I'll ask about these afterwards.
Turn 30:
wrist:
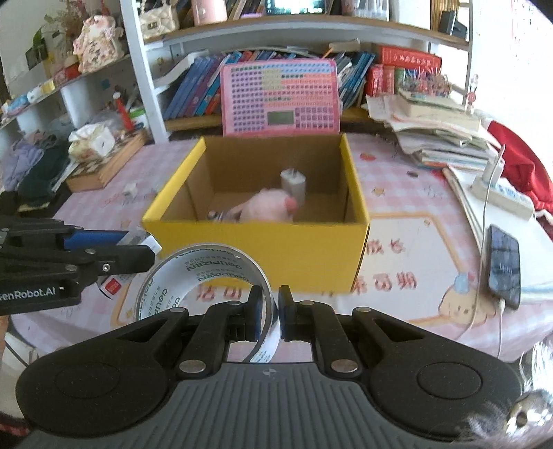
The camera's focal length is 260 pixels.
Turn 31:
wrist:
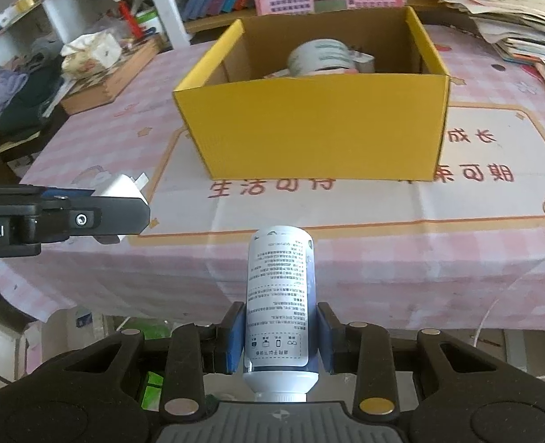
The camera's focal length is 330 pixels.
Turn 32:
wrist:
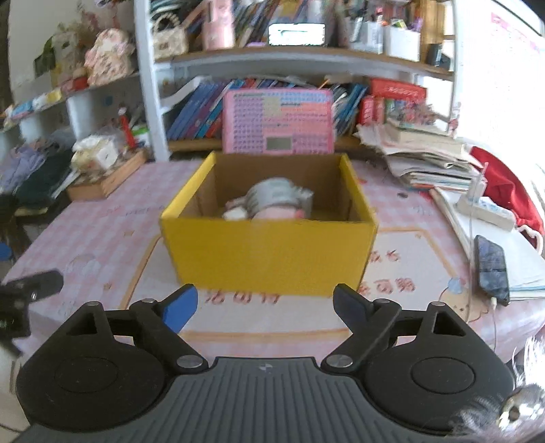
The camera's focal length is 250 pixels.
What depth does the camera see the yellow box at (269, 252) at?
28.4 cm.
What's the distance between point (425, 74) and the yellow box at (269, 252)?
That's roughly 84.5 cm.
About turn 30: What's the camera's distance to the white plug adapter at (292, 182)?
About 40.4 cm from the camera.
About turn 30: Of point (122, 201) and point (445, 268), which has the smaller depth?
Point (445, 268) is closer to the camera.
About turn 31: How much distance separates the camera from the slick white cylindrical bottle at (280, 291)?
Approximately 12.9 cm.
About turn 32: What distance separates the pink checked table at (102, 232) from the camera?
I'd estimate 45.9 cm.
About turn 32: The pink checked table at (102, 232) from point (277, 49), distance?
~63.8 cm
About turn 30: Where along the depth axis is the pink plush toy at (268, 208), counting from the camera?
It's roughly 32.5 cm from the lens.
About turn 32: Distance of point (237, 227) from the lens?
26.6 cm, roughly.
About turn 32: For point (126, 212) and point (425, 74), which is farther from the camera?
Point (425, 74) is farther.
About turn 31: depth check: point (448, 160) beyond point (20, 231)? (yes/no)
Yes
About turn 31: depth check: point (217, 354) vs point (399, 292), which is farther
Point (399, 292) is further away.
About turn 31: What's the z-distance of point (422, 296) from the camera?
The camera is 27.9 cm from point (422, 296).
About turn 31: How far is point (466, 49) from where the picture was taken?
It's roughly 48.5 cm from the lens.
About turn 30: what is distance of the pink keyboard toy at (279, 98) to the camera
Its depth is about 63.0 cm.
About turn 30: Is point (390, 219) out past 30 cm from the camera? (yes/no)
Yes
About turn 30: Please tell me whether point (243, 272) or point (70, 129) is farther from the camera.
Point (70, 129) is further.
